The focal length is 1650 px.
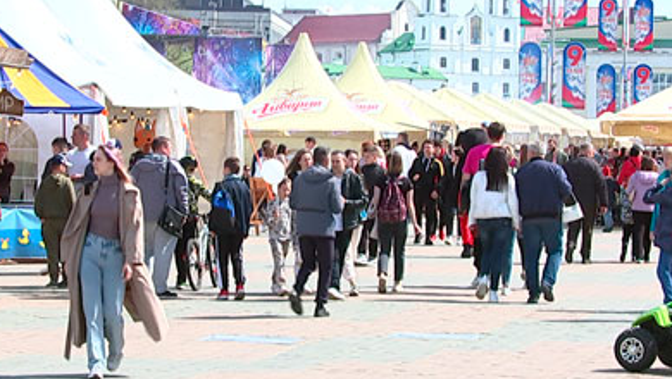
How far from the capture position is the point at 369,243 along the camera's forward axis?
23190 millimetres

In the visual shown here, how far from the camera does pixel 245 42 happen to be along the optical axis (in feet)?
149

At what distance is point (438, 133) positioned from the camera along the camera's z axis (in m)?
48.6

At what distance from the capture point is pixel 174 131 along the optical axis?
26.9 m

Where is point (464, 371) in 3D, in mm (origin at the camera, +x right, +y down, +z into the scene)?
(912, 1293, 11751)

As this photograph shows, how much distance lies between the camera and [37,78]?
21581 mm

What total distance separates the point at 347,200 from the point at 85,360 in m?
5.68

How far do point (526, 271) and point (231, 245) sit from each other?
3.11 m

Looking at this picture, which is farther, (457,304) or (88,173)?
(457,304)

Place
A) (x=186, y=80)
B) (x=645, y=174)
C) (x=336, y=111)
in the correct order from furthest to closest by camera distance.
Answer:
(x=336, y=111), (x=186, y=80), (x=645, y=174)

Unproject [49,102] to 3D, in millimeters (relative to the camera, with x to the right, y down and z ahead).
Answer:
(-3713, -1126, 21186)

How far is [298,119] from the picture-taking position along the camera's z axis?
35.2 metres

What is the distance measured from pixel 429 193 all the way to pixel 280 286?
9.76 metres

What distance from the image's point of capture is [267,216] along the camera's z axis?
59.1 feet

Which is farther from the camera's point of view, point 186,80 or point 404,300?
point 186,80

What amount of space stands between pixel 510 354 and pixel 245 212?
17.9 ft

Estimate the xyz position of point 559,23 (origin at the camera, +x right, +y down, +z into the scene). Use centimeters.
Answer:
(765, -570, 5659)

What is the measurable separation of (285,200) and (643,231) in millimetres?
7673

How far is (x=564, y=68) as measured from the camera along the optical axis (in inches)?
2583

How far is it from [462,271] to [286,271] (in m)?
2.36

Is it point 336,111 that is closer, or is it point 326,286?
point 326,286

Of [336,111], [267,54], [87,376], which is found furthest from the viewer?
[267,54]

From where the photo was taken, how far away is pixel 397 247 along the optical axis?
18.3 metres
